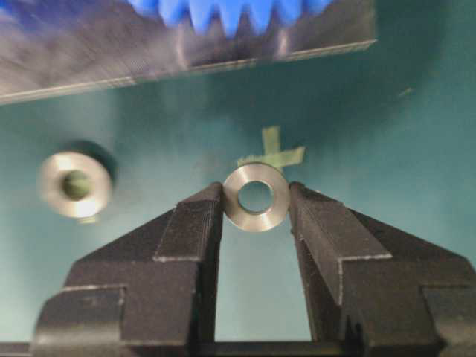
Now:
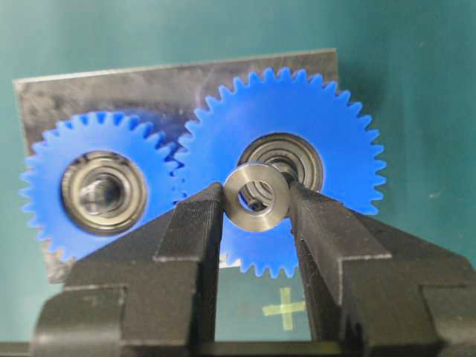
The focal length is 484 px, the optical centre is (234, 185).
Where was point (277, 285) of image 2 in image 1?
[256, 124]
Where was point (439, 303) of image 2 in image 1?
on the gripper
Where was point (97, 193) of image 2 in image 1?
out of view
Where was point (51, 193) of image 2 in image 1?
out of view
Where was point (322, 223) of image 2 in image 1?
on the gripper
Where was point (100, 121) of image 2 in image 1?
out of view
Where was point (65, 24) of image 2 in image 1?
out of view
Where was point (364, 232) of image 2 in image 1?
on the gripper
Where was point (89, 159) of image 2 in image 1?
out of view
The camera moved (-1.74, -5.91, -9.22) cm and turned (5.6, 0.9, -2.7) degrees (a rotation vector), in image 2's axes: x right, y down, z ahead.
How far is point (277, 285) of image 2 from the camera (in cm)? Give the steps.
In image 1: (256, 124)
Lens distortion: small
Corrected for the turn = (256, 124) rotated by (-5.6, -0.9, 2.7) degrees = (250, 173)
Parallax in y = 173 - 285 = -112 px
Pixels from centre = 173 - 185 = -12 px
Depth = (focal length * move down - pixels from centre * move ahead) / parallax = (484 * (-5.91) - (-12) * (-9.22)) / (-112) = (-2860.44 - 110.64) / (-112) = -2971.08 / (-112) = 26.5 cm
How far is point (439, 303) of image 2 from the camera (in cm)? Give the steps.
In image 1: it moves with the camera, so can't triangulate
Depth: about 7.8 cm
